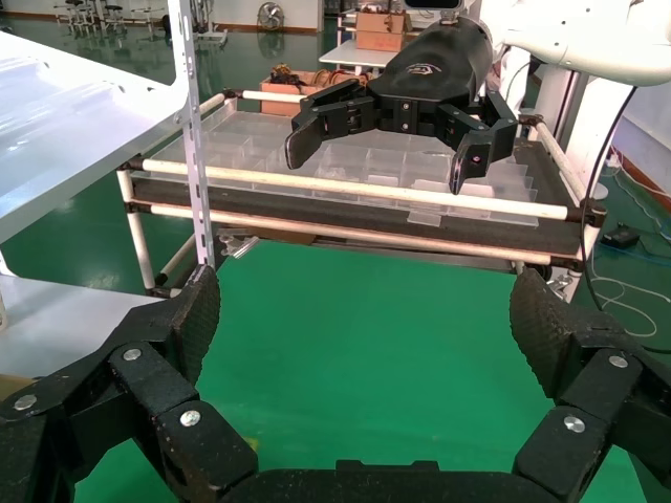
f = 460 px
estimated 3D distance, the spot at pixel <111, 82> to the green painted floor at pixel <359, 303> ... 50.4 centimeters
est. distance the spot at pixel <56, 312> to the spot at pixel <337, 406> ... 62.3 centimeters
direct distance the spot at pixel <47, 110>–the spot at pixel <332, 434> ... 54.2 centimeters
